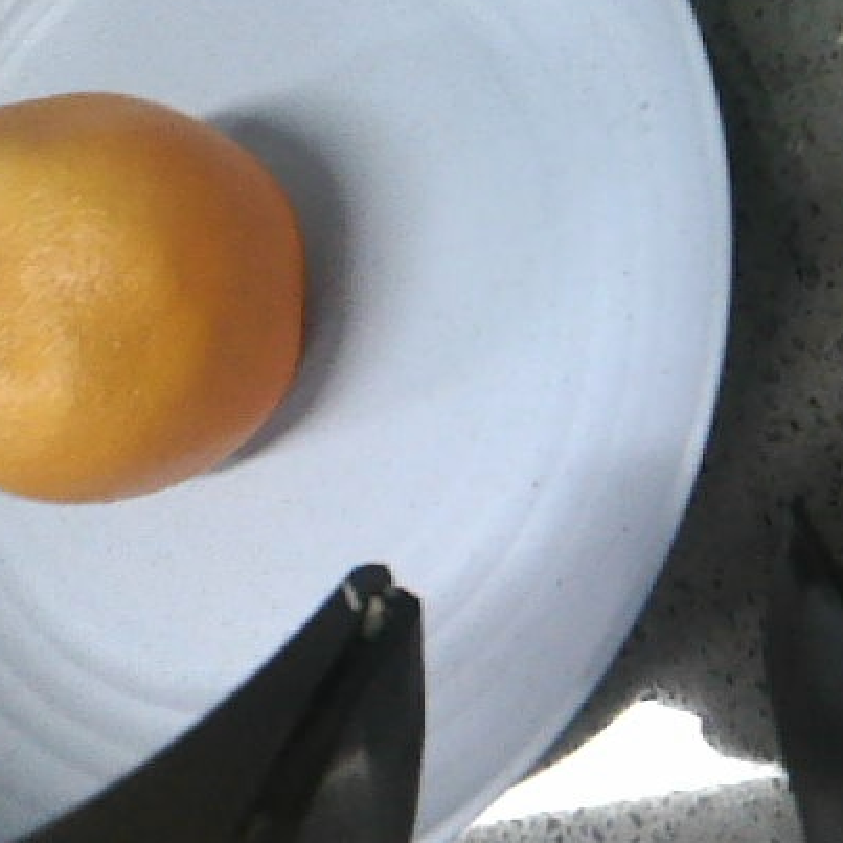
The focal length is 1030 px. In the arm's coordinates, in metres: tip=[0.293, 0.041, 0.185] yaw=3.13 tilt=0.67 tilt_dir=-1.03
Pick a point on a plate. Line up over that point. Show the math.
Plate: at (459, 59)
Spot straight below the gripper: (741, 604)
Offset right in the picture ~ -0.049 m
Offset up in the picture ~ 0.107 m
Picture right, in the arm's axes = (cos(yaw), sin(yaw)) = (cos(3.13), sin(3.13)) = (-1.000, 0.012)
Picture up, in the arm's axes = (-sin(yaw), cos(yaw)) = (-0.012, -1.000)
Move = offset right * picture right + offset up * picture up = -0.049 * (-1.000, 0.012) + 0.107 * (-0.012, -1.000) = (0.048, -0.108) m
Goal = tip + move = (0.293, 0.041) + (0.048, -0.108) = (0.341, -0.067) m
Distance to move = sqrt(0.048**2 + (-0.108)**2) = 0.118 m
Lined up before moving (within 0.02 m)? 0.118 >= 0.02, so no
